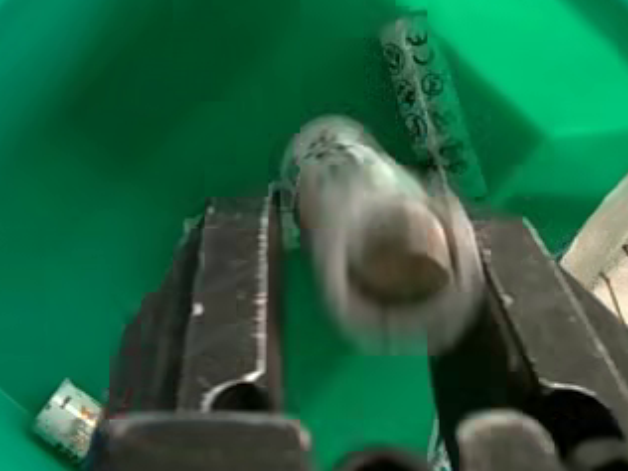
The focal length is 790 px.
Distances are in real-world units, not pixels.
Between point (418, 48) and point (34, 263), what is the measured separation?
0.100m

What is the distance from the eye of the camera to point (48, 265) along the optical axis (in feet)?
0.582

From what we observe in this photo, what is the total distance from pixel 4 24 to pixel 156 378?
2.91 inches

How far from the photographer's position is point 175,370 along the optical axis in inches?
2.55

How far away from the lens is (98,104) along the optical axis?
177mm

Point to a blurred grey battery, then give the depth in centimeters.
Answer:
[368, 237], 7.4 centimeters

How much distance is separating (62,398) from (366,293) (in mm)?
109

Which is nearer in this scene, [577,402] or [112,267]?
[577,402]

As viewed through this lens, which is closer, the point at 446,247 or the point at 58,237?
the point at 446,247

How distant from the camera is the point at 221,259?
7.8cm

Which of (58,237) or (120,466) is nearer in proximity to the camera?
(120,466)

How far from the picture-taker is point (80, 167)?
178mm

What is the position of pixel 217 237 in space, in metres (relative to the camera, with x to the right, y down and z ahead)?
(-0.010, 0.000, 0.083)

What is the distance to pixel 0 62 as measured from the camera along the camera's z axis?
0.403 feet

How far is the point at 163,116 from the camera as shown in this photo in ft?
0.589

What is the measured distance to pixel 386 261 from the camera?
7.5cm

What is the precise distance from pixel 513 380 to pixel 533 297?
0.035ft

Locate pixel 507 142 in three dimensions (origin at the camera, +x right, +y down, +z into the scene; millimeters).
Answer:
(45, -22, 183)
